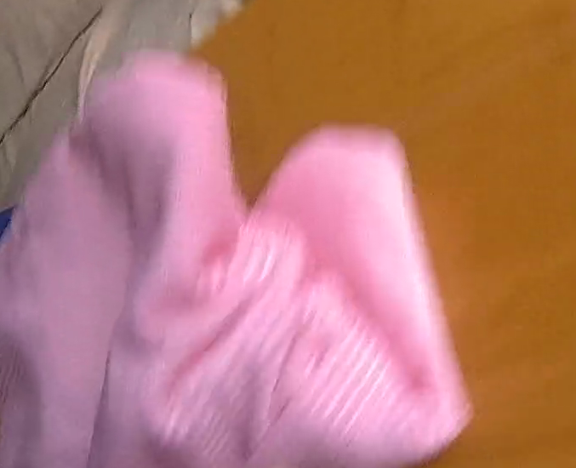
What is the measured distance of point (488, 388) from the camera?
0.179 m

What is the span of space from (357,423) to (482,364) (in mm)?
46

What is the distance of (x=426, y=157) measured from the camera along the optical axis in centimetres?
25.6

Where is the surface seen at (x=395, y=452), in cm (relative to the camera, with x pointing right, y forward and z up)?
(3.1, 17.1, -6.1)

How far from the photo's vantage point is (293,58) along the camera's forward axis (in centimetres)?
40.0

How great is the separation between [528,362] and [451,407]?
2.7cm

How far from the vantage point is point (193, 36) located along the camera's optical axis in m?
0.969

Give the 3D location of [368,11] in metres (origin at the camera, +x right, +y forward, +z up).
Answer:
(0.049, 0.364, 0.135)

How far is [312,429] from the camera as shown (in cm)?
16.8

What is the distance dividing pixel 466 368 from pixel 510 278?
33 mm

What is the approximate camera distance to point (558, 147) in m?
0.210

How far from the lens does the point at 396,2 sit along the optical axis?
0.344 meters

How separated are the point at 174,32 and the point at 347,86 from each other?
29.74 inches

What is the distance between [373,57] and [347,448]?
0.224 metres

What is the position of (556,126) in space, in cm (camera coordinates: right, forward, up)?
(9.7, 21.6, 4.3)

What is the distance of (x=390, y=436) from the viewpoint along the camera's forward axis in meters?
0.171

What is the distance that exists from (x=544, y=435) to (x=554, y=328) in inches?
1.28

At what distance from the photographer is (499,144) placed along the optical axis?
9.10 inches
